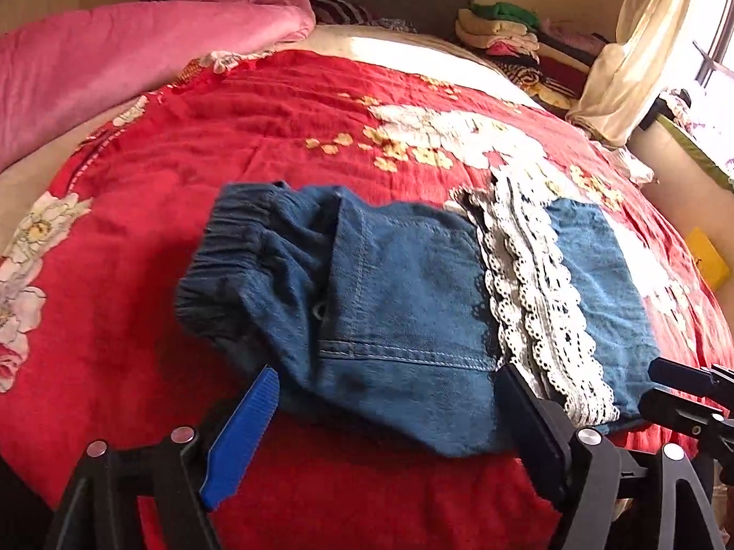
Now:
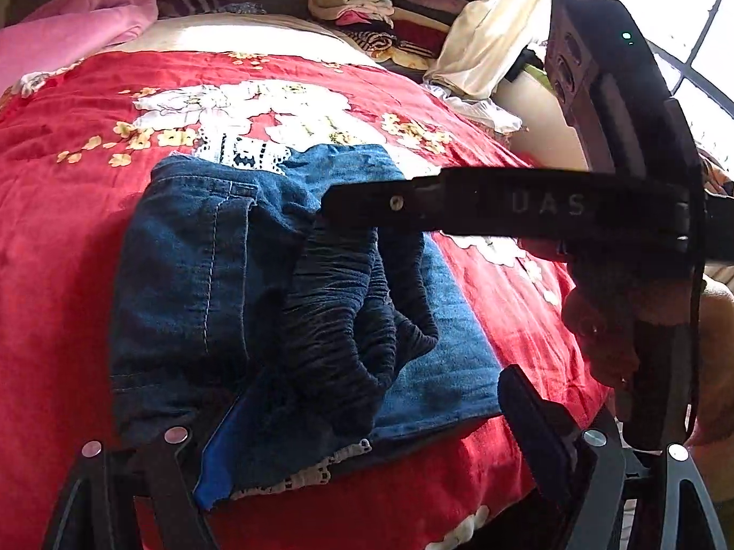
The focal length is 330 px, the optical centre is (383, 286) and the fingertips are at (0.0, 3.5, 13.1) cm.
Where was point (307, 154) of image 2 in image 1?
[558, 203]
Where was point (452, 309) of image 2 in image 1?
[650, 340]
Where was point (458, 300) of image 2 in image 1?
[652, 334]
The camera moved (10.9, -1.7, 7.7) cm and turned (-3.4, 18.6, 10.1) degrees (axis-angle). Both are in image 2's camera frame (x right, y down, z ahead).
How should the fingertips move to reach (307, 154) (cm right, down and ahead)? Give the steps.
Same point in image 1: (558, 203)
Lens distortion: too large to triangulate
Depth by eye: about 22.0 cm
Right of the camera: about -5.5 cm
Down from the camera: about -9.5 cm
Offset = (right, down, depth) - fingertips = (-5.5, -9.5, 22.0) - (0.0, 3.5, 13.1) = (-5.5, -13.0, 8.9) cm
Would closing now pinch that exact spot? no
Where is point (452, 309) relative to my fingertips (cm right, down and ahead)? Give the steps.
Same point in image 1: (650, 340)
Lens distortion: too large to triangulate
Depth by eye: about 19.3 cm
Right of the camera = (x - centre x) * depth / focal length = (452 - 383) * 19.3 / 330 = 4.0 cm
Down from the camera = (y - centre y) * depth / focal length = (309 - 286) * 19.3 / 330 = 1.3 cm
Offset = (right, down, depth) - fingertips = (4.0, 1.3, 19.3) - (0.0, 3.5, 13.1) = (4.0, -2.2, 6.2) cm
Would closing now pinch that exact spot? no
